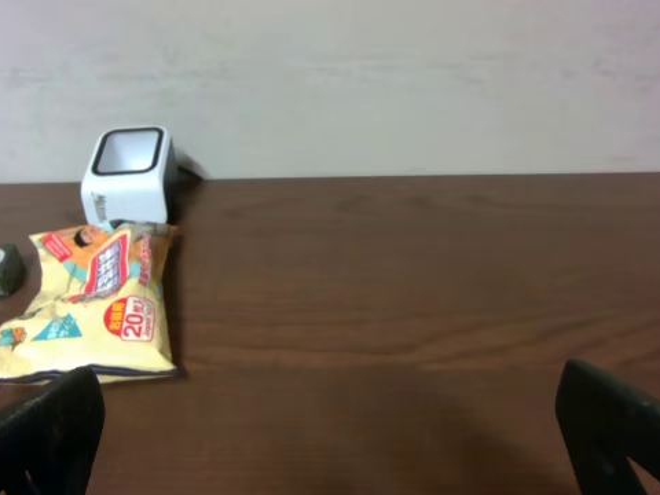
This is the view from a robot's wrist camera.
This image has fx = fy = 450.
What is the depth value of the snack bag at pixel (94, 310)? Approx. 31 centimeters
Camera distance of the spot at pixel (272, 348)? Approx. 33 centimeters
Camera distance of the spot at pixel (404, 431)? Approx. 27 centimeters
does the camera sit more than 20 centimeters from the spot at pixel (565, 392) No
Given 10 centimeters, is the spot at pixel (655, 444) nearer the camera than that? Yes
